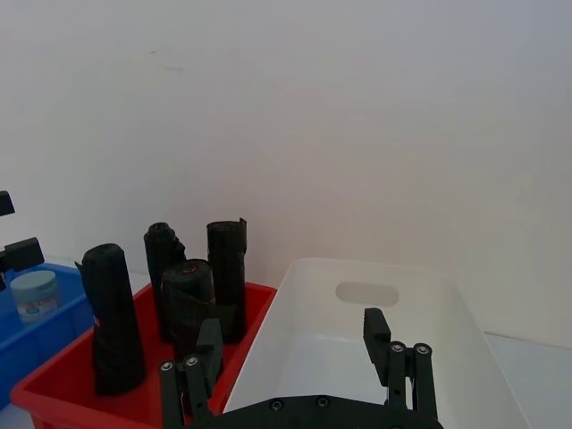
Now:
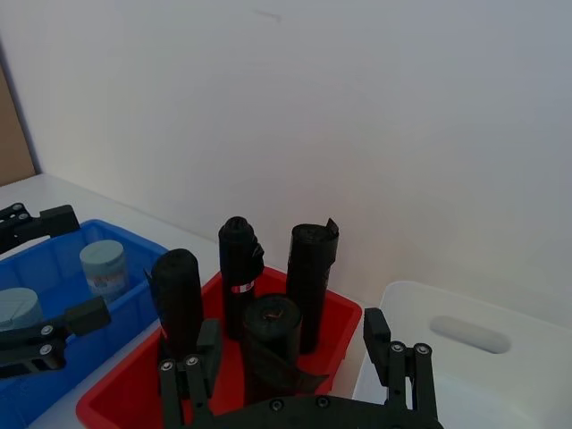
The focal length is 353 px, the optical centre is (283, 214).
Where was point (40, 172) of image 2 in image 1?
out of view
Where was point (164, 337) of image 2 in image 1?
[97, 327]
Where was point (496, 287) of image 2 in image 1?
[385, 257]
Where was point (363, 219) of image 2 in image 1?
[273, 222]
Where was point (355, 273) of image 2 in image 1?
[276, 274]
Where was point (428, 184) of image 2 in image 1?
[315, 181]
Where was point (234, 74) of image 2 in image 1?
[150, 117]
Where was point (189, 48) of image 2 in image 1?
[110, 101]
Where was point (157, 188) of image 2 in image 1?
[89, 232]
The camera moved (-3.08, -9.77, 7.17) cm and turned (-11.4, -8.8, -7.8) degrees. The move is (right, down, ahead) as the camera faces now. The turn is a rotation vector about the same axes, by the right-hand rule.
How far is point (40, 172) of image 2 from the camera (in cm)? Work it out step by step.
Same point in image 1: out of view, so can't triangulate
Estimated depth ≈ 78.3 cm
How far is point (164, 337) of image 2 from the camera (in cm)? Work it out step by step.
Same point in image 1: (97, 327)
Lens distortion: small
Without the rotation = (97, 327) rotated by (11.4, 8.8, 7.8) degrees = (159, 229)
Parallax in y = 229 - 337 = -108 px
Pixels from centre = 229 - 214 = 15 px
Depth = (focal length × move down - pixels from centre × move ahead) / parallax = (353 × (-9.77) - 15 × 7.17) / (-108) = (-3448.81 - 107.55) / (-108) = -3556.36 / (-108) = 32.9 cm
